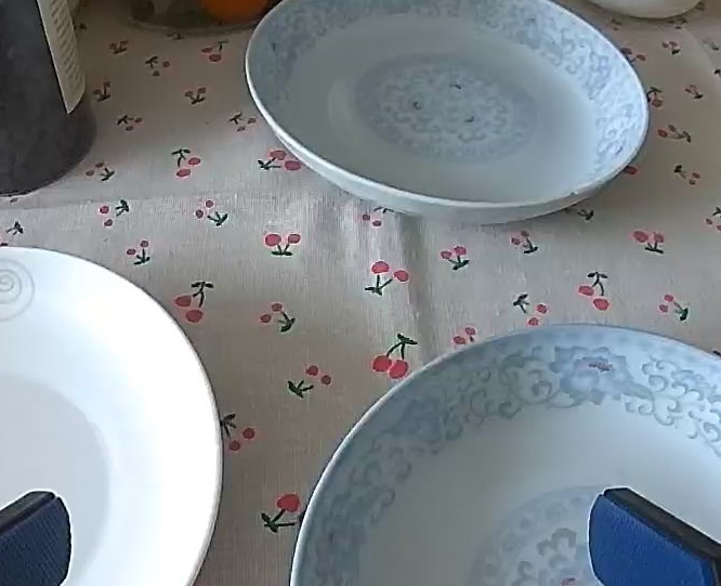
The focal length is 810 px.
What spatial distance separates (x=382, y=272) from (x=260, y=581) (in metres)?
0.12

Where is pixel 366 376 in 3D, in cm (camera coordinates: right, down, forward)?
(0.2, 2.8, 27.1)

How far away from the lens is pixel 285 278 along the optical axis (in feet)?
0.98

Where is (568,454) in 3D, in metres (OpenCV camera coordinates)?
(0.067, 0.051, 0.248)

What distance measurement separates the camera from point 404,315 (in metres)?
0.29

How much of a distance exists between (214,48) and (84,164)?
3.71 inches

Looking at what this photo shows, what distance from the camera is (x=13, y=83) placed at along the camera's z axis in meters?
0.29

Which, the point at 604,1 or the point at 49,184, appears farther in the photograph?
the point at 604,1

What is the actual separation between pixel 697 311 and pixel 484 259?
0.09 meters

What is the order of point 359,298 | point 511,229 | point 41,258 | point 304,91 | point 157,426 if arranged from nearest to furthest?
point 157,426 < point 41,258 < point 359,298 < point 511,229 < point 304,91

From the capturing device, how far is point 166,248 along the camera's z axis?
1.005ft

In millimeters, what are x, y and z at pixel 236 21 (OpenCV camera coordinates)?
(-64, -142, 400)

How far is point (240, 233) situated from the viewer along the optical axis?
312 mm

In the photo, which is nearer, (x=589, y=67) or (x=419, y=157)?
(x=419, y=157)

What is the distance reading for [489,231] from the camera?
31.9cm

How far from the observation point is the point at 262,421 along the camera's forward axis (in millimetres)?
259

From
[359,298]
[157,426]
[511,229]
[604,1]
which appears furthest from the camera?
[604,1]

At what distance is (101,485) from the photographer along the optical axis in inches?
9.32

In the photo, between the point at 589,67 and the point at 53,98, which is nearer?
the point at 53,98

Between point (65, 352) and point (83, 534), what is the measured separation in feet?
0.21

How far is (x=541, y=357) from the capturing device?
25.1 cm

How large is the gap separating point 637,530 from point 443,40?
31.5cm

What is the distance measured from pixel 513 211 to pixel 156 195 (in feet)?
0.48
